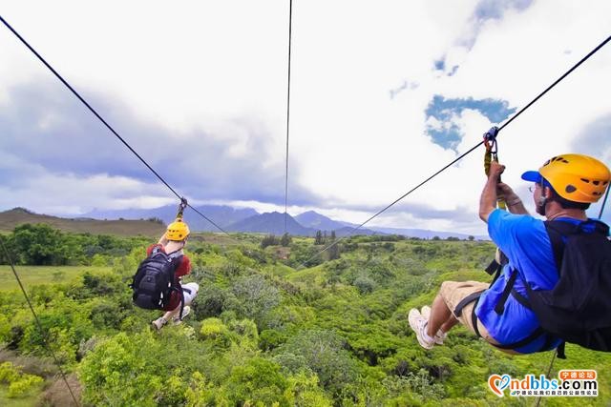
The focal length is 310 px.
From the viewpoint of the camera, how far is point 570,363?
32.3 metres

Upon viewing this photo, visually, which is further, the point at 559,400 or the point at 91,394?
the point at 559,400

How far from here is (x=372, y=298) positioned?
191 ft

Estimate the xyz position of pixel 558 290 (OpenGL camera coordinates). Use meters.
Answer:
(1.37, -0.47, -1.70)

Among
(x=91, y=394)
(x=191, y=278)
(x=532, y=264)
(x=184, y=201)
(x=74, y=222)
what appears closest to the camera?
(x=532, y=264)

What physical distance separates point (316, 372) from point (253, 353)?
223 inches

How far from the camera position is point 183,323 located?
98.6 feet

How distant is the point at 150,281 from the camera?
12.9 ft

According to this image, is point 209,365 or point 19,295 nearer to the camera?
point 209,365

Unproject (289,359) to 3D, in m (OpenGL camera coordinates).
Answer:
(-1.28, -12.75, -25.45)

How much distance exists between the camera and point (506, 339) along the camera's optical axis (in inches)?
84.1

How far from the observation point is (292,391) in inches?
810

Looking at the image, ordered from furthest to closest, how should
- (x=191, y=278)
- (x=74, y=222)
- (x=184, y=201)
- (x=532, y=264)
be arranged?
(x=74, y=222)
(x=191, y=278)
(x=184, y=201)
(x=532, y=264)

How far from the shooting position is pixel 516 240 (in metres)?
1.88

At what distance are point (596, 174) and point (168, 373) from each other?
25.4m

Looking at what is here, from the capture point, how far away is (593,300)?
1608 mm

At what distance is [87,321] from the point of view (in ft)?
85.7

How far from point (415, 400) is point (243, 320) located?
18292mm

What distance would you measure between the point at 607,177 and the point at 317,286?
67.1 m

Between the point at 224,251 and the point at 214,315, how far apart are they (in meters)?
34.6

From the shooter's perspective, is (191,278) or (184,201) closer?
(184,201)

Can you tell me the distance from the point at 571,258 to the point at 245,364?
23.0m

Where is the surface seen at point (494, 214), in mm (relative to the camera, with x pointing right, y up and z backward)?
(1276, -78, -2115)
